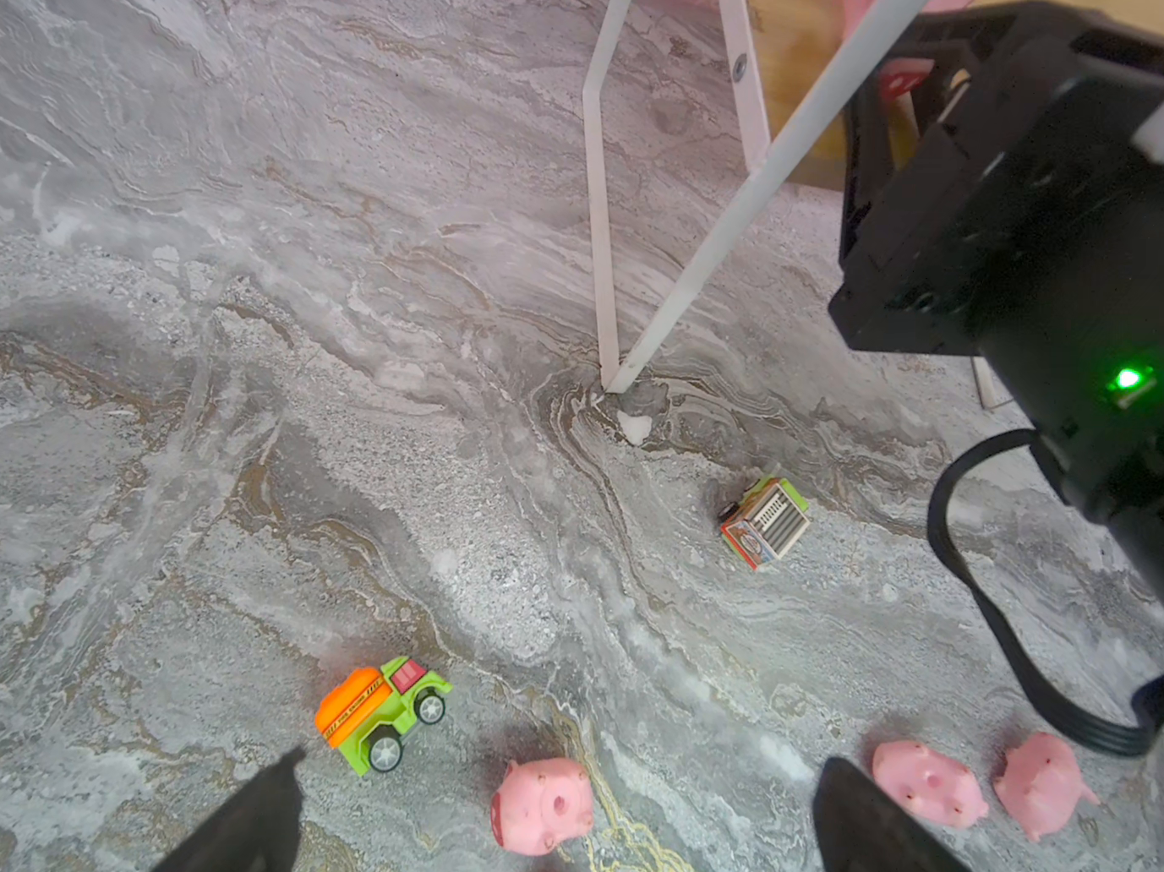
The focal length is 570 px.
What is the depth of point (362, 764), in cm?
22.3
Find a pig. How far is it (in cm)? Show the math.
Position in the image: (543, 797)
Edge pixels: (490, 810), (593, 804)
Size in the image = √((593 - 490)² + (810 - 804)²) = 103 px
Real size ≈ 4.5 cm
Depth = focal length × real size / size in the image = 570 × 4.5 / 103 = 24.9 cm
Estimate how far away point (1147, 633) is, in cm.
38.0
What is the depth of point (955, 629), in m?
0.34
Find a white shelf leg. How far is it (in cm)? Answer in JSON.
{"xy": [814, 106], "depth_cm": 15.8}
